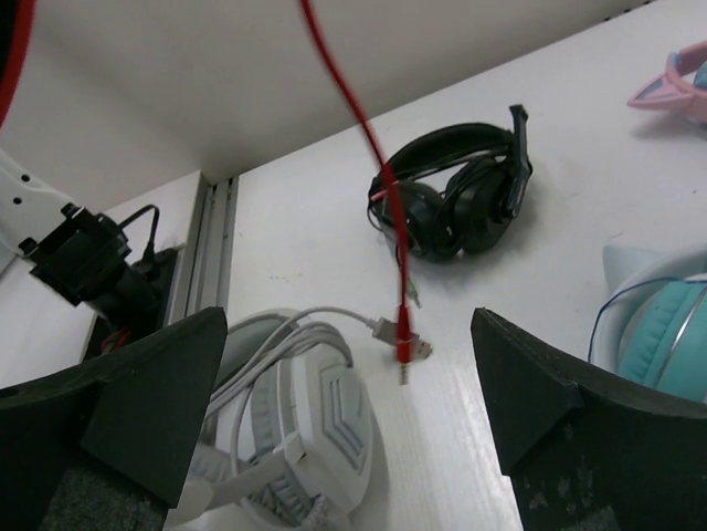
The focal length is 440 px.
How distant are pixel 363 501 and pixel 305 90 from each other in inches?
22.51

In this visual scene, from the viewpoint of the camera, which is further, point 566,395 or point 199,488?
point 199,488

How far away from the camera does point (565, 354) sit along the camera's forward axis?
0.10m

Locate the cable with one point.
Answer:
(354, 111)

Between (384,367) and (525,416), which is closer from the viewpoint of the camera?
(525,416)

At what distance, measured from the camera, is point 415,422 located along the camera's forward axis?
1.049 feet

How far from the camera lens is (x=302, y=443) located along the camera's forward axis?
0.24m

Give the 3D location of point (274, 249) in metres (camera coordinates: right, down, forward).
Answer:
(-0.106, -0.015, 0.521)

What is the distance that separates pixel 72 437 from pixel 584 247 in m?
0.38

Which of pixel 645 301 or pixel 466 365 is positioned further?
pixel 466 365

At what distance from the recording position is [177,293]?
521 mm

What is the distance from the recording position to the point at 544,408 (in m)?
0.09

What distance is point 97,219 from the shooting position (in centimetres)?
42.7

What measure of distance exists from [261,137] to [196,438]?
640 mm

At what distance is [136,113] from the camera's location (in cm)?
64.8

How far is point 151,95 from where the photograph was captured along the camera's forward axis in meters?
0.63

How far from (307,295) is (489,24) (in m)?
0.50

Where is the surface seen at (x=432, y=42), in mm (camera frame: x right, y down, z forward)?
(104, -330, 647)
